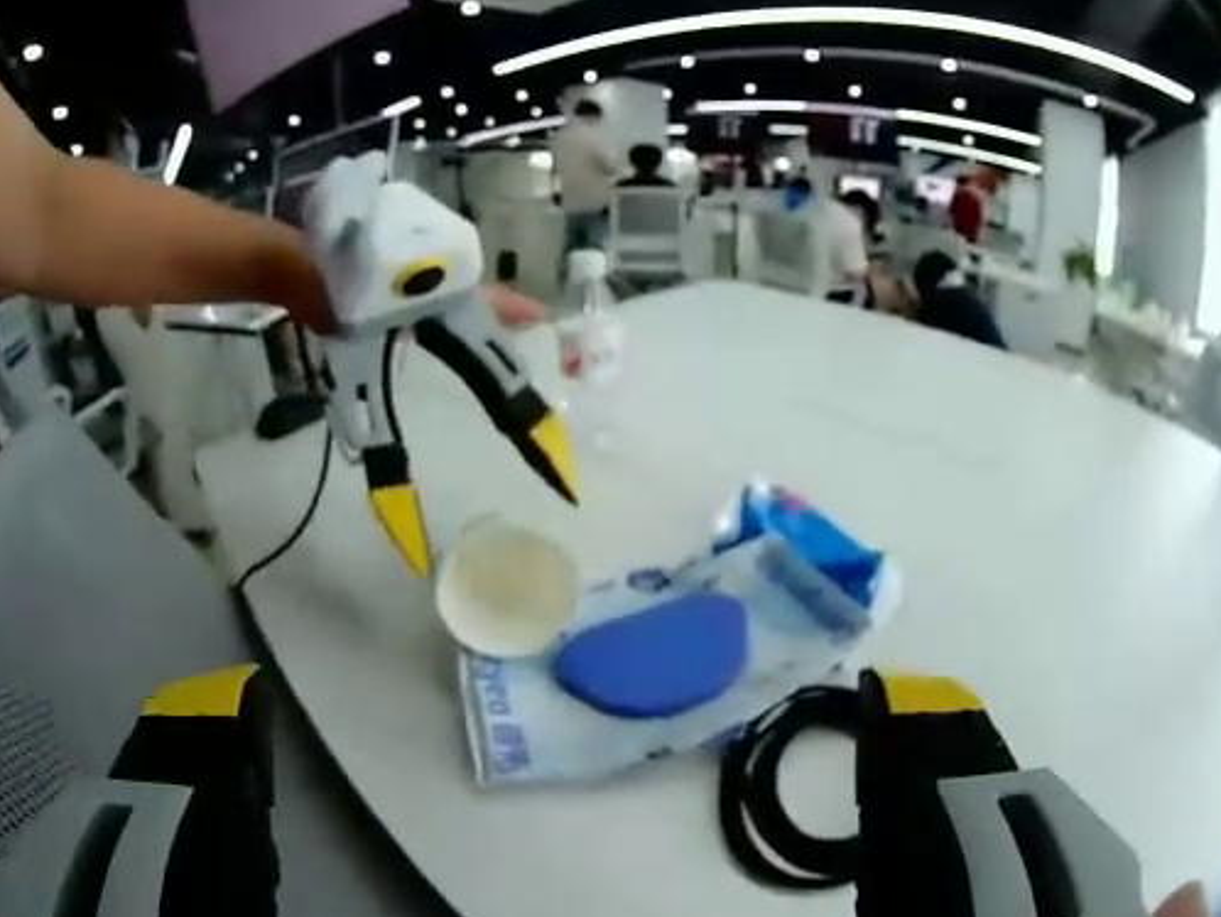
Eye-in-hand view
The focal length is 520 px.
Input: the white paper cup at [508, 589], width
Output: 7.1 centimeters.
